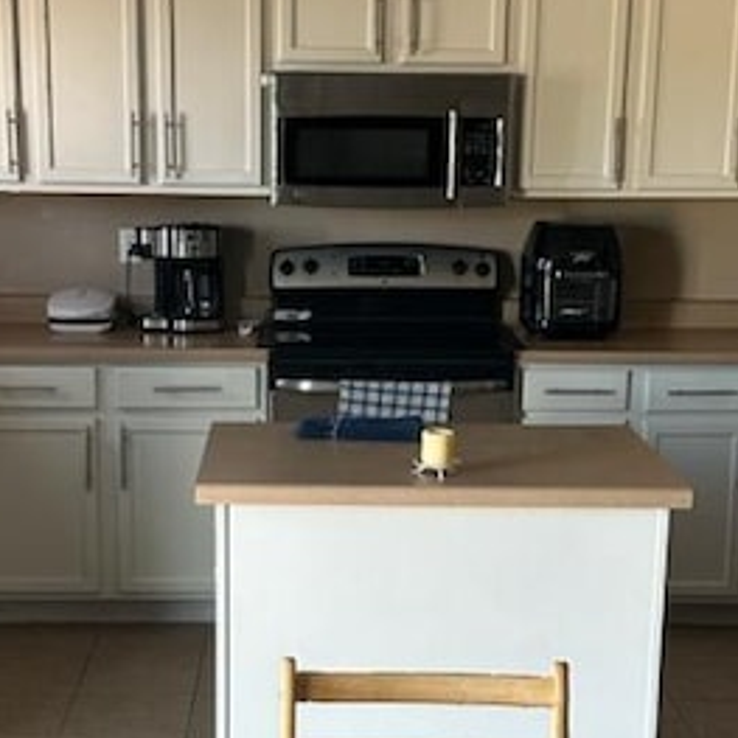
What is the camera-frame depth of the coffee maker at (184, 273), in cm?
530.5
